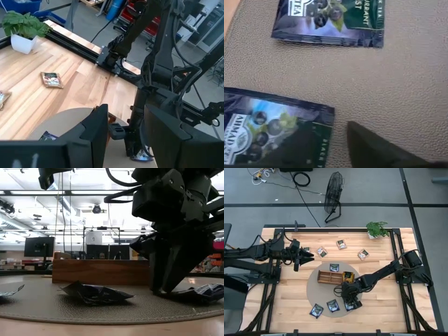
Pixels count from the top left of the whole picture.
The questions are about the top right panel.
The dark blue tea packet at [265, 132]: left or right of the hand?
left
